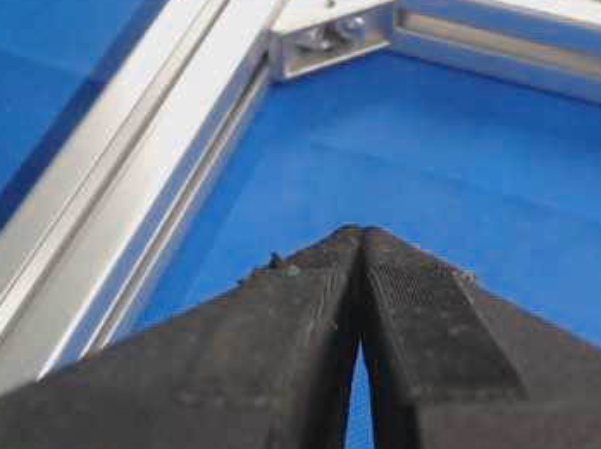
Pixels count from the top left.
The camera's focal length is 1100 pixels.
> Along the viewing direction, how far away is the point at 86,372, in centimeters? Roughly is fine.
9 centimeters
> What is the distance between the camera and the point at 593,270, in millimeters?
277 millimeters
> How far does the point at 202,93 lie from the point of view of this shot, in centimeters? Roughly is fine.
27 centimeters
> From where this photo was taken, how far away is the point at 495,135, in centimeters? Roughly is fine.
31 centimeters
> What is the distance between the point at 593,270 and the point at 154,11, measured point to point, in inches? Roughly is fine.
6 inches
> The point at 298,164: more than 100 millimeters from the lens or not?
Yep
